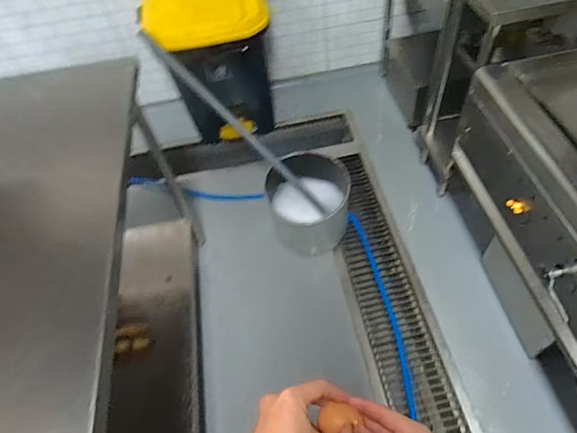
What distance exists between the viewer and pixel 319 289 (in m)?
1.608

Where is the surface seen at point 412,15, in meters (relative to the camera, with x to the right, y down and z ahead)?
(0.655, -1.055, 2.015)

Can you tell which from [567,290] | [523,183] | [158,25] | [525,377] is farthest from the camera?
[158,25]

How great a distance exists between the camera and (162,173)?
142.1cm

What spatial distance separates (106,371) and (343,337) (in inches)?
39.40

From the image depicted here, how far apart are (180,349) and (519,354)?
114.4 centimetres

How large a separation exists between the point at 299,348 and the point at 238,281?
39.6cm

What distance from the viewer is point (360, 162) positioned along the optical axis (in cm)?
186.8

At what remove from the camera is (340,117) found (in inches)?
87.27

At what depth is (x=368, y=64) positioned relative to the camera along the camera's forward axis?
2.281 metres

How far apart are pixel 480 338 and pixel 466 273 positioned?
247mm

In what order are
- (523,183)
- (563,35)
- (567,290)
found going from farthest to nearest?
(563,35) > (523,183) > (567,290)

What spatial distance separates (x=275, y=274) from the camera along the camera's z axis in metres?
1.712

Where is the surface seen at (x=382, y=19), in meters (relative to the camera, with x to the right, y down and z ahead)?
(0.514, -1.067, 2.084)

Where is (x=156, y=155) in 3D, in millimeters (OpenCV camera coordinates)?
(-445, -209, 1367)

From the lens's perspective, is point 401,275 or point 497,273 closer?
point 497,273

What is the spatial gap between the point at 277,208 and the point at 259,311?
44.2cm

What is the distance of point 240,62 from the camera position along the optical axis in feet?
5.698

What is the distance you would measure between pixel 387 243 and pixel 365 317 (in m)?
0.340

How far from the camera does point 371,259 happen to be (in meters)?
1.541

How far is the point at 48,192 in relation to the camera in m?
1.272

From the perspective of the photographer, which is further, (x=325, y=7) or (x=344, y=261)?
(x=325, y=7)

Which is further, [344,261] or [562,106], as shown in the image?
[344,261]
